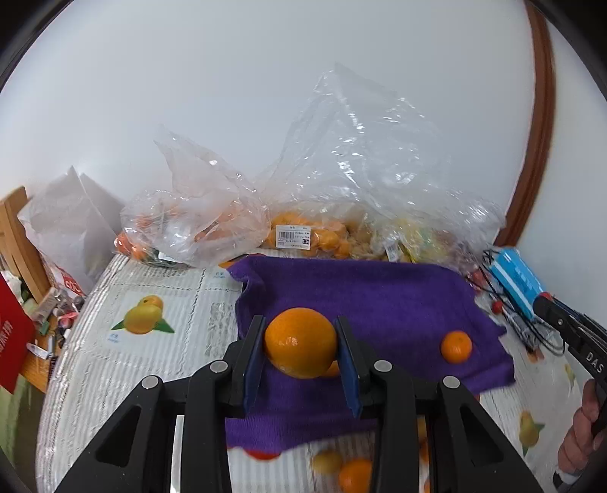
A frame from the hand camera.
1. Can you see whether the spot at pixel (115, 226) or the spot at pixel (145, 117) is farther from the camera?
The spot at pixel (115, 226)
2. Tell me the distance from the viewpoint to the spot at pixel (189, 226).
11.0 inches
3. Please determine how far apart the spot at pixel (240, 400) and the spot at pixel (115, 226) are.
20.6 inches
